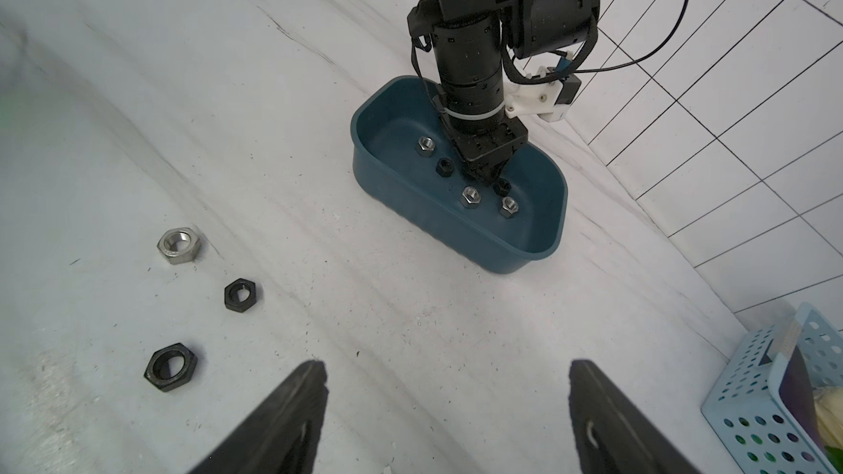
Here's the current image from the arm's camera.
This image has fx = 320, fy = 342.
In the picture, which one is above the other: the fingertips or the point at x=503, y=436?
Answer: the fingertips
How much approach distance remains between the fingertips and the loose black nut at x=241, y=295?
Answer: 134 mm
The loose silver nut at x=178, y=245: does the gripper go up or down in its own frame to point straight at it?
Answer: down
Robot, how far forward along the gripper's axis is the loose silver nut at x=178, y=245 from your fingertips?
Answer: 153 mm
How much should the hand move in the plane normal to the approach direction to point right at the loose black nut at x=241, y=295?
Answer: left: 168 mm, then down: 96 mm
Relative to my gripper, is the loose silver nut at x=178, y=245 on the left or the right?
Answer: left
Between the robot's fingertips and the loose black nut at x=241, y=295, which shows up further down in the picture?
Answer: the robot's fingertips
